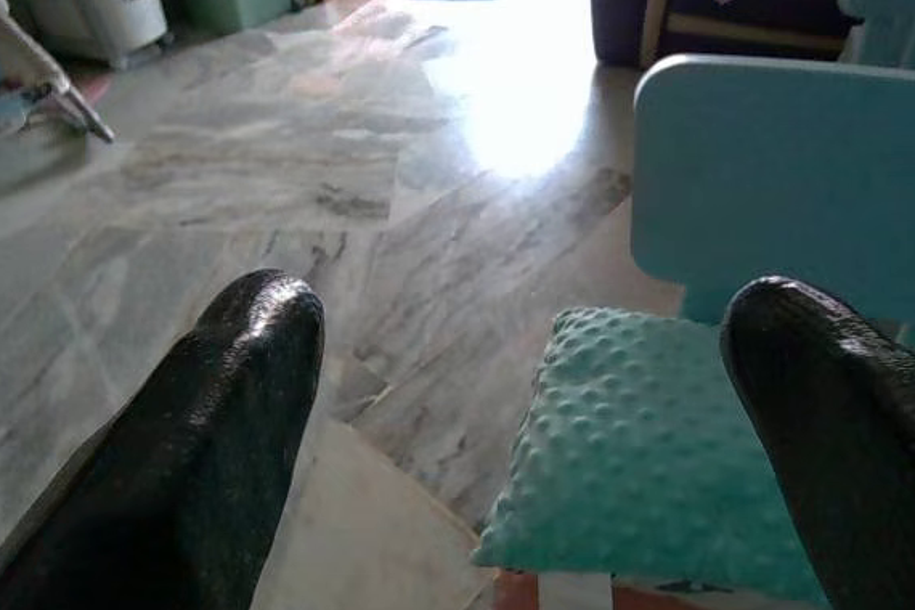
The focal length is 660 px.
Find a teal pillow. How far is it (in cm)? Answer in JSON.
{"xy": [642, 475], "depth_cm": 44.8}
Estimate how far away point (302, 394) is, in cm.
9.4
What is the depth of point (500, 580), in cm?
54.5
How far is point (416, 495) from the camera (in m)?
0.958
